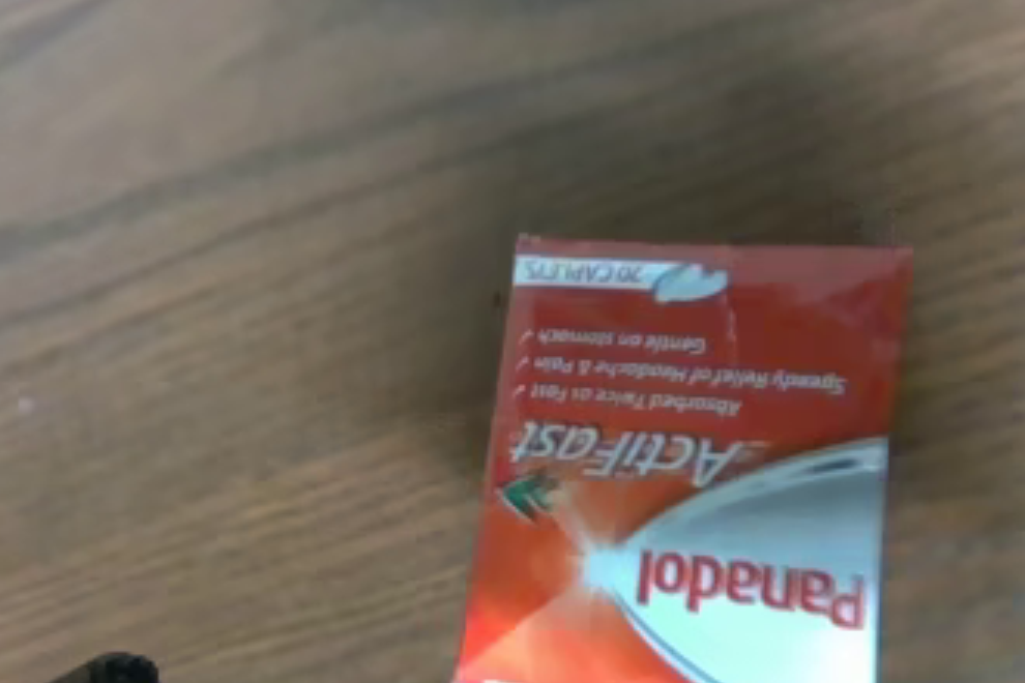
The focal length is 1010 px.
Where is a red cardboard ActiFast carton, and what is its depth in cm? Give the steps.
Location: (672, 582)
Endpoints: (485, 483), (881, 514)
Size in the image = √((881 - 485)² + (514 - 483)²) = 397 px
Physical size ≈ 6.8 cm
Distance from the camera = focal length · physical size / size in the image = 1010 · 6.8 / 397 = 17.3 cm
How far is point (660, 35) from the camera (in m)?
0.226
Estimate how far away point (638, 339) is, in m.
0.177
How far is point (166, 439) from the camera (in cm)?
24.4
